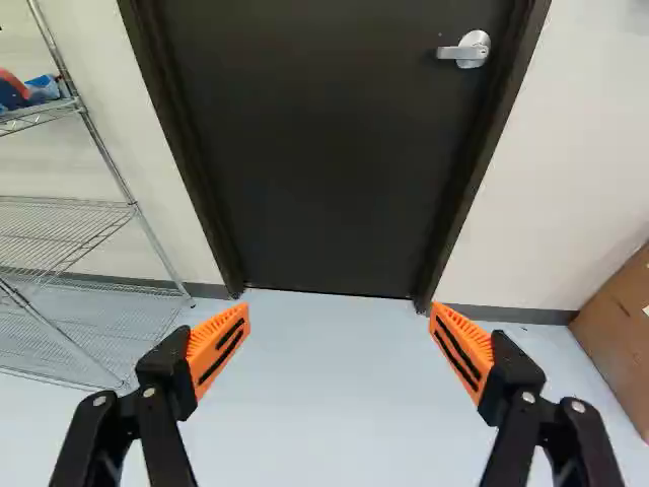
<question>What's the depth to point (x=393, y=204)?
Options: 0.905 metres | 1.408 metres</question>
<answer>0.905 metres</answer>
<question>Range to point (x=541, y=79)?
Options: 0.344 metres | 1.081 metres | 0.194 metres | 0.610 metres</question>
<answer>0.610 metres</answer>
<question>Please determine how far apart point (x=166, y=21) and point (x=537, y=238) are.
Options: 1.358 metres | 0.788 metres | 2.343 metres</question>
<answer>1.358 metres</answer>
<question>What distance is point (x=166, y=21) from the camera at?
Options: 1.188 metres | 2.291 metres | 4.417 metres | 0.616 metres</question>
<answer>0.616 metres</answer>
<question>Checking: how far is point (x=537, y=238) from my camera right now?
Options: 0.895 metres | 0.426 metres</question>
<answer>0.895 metres</answer>
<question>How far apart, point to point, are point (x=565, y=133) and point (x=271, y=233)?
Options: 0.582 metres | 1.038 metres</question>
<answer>1.038 metres</answer>
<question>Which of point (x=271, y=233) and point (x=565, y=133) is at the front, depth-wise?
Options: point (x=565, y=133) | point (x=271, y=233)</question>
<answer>point (x=565, y=133)</answer>
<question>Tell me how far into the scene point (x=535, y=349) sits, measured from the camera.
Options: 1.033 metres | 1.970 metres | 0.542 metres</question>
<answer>1.033 metres</answer>
